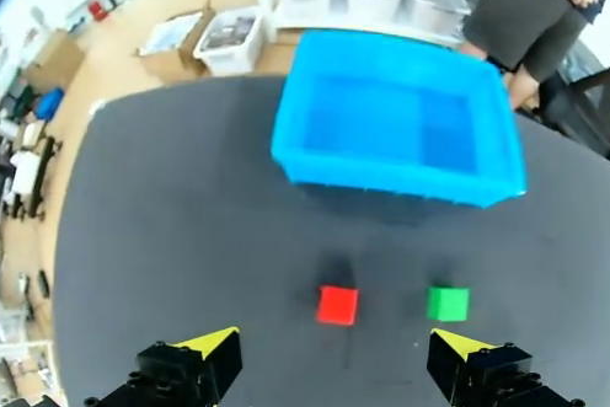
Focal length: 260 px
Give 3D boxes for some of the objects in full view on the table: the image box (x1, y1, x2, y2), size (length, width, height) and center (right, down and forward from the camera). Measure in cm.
green cube: [428, 286, 470, 322]; [3.5, 3.2, 2.8]; [13.4, 9.4, 20.6] cm
blue plastic bin: [272, 31, 526, 207]; [22.9, 17.4, 7.2]; [9.9, -9.8, 24.2] cm

